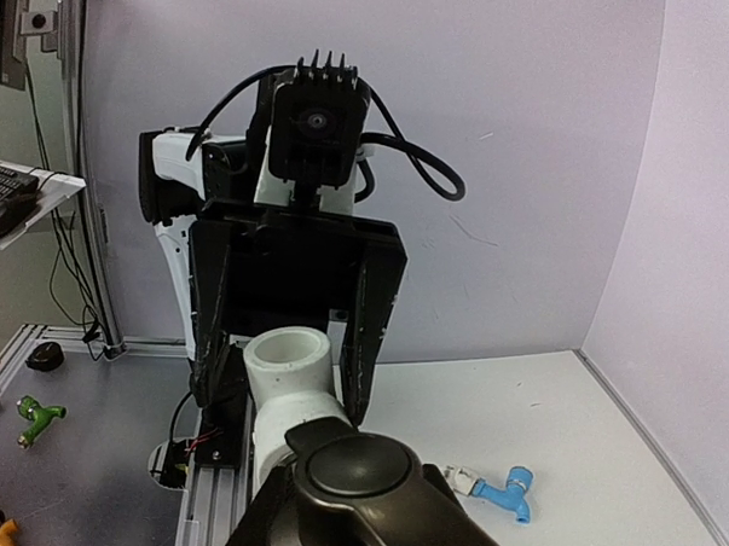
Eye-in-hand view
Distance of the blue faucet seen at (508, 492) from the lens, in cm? roughly 52.3 centimeters
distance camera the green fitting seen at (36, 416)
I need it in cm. roughly 51.3 centimeters
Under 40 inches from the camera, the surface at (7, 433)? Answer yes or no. yes
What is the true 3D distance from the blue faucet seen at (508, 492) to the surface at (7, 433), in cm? roughly 81.4 centimeters
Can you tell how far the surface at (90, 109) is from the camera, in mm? roughly 544 millimeters
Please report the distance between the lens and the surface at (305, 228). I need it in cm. roughly 18.5 centimeters
